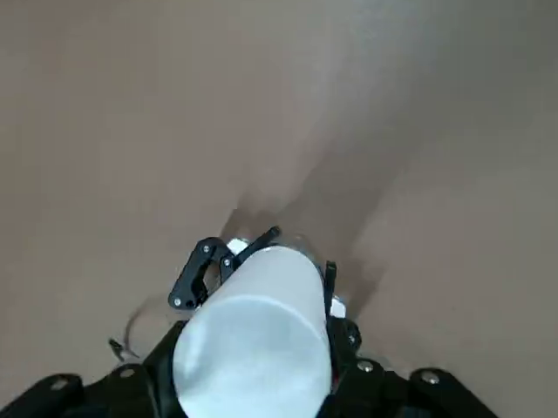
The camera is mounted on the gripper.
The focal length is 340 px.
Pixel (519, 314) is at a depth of 286 millimetres.
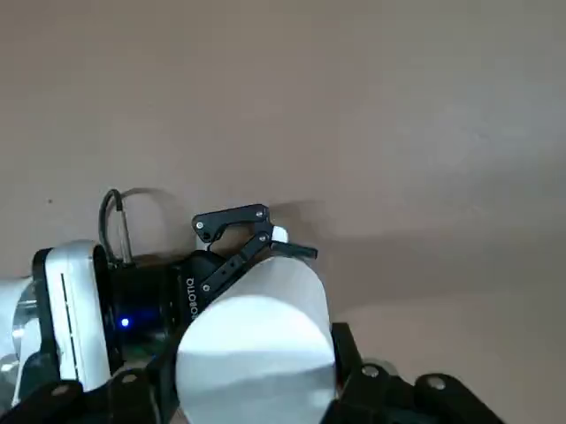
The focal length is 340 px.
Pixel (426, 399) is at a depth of 94 millimetres.
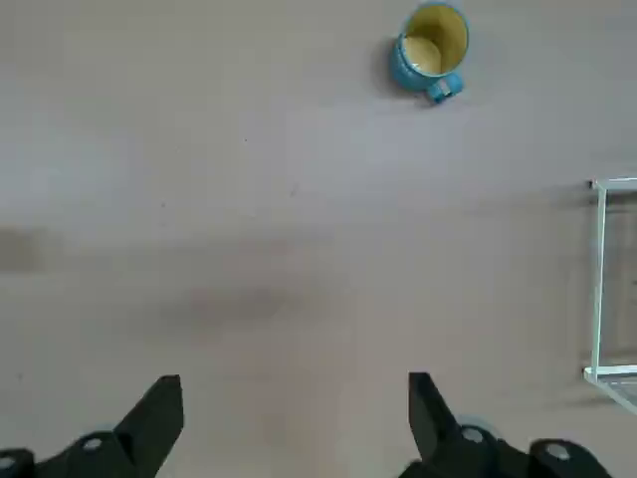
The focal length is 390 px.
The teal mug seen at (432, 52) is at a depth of 525 millimetres.
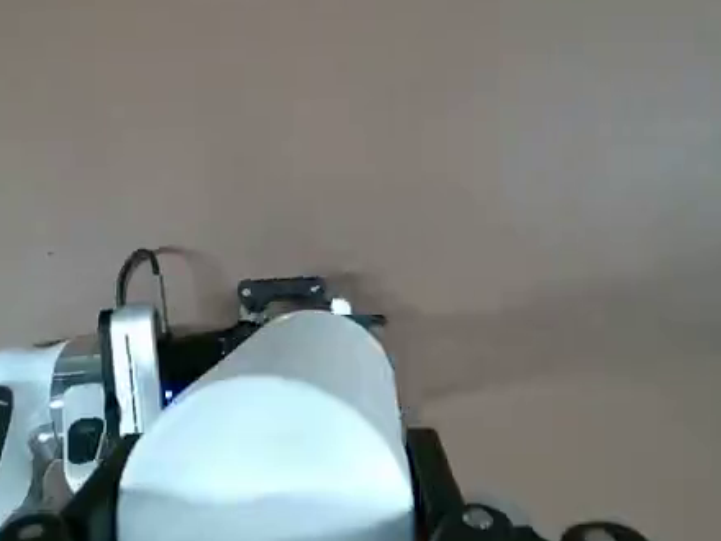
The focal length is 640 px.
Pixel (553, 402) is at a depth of 487 millimetres.
